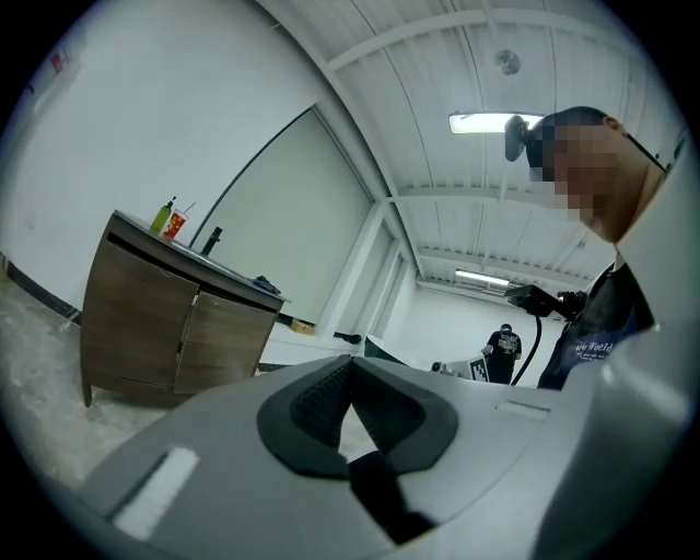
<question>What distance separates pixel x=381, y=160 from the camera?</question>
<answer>About 1875 mm from the camera.</answer>
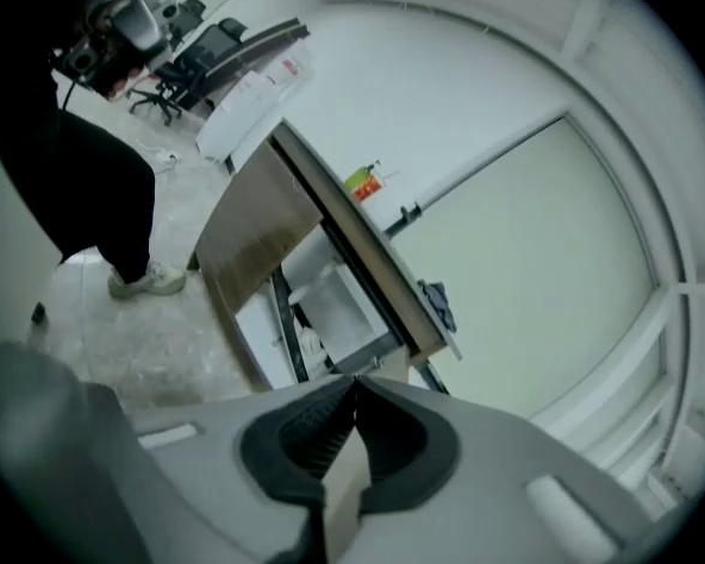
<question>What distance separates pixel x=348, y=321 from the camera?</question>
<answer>About 989 mm from the camera.</answer>
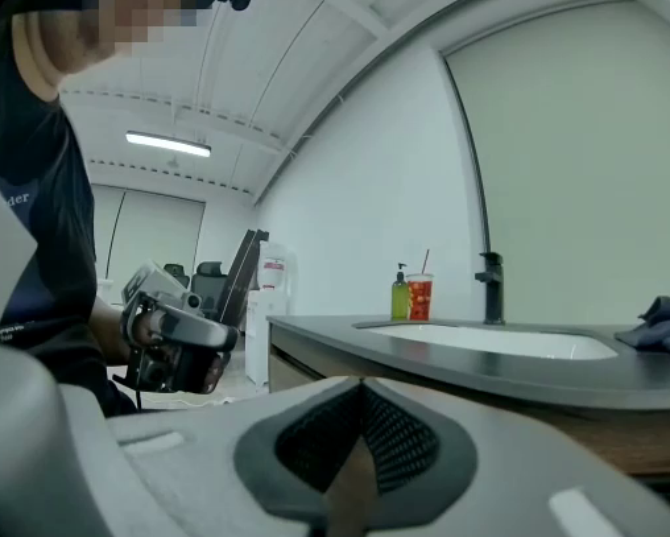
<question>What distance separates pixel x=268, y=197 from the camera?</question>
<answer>About 3406 mm from the camera.</answer>
